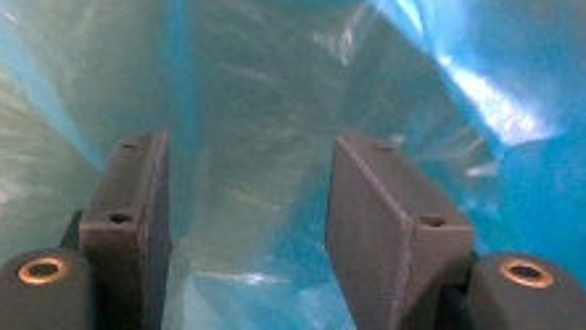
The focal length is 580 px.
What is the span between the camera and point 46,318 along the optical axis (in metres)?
0.057

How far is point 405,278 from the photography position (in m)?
0.086

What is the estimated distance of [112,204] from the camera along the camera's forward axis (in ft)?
0.243

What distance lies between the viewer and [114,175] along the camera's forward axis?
0.084 metres

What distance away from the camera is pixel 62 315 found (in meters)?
0.057

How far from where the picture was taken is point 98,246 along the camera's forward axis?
0.069 meters

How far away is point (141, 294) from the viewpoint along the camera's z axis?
71 millimetres
